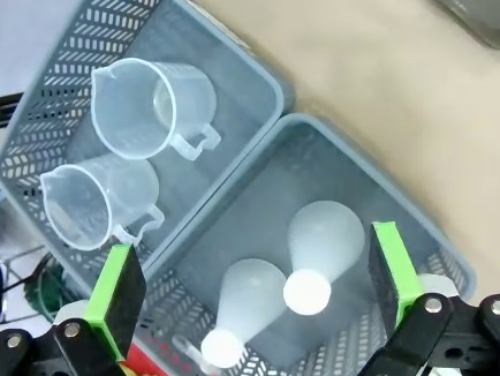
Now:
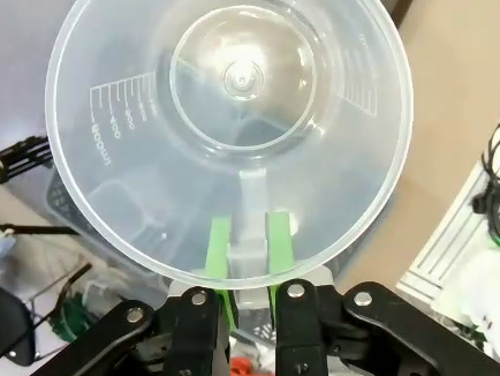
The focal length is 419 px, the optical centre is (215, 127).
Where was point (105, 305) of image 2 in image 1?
[83, 285]
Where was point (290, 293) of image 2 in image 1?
on the gripper
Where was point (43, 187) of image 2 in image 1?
hidden
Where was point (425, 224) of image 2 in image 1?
hidden
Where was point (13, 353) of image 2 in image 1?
out of view
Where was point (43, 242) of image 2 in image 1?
hidden
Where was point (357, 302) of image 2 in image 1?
on the gripper
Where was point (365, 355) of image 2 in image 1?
on the gripper
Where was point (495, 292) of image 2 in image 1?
out of view
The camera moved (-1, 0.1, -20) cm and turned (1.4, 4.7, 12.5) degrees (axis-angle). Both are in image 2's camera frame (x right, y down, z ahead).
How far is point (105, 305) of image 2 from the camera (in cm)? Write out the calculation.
Match in image 1: (83, 285)
Lens distortion: too large to triangulate
Depth by eye ≈ 168.8 cm
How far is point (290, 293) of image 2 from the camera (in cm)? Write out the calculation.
Match in image 1: it moves with the camera, so can't triangulate
Depth by eye ≈ 10.1 cm
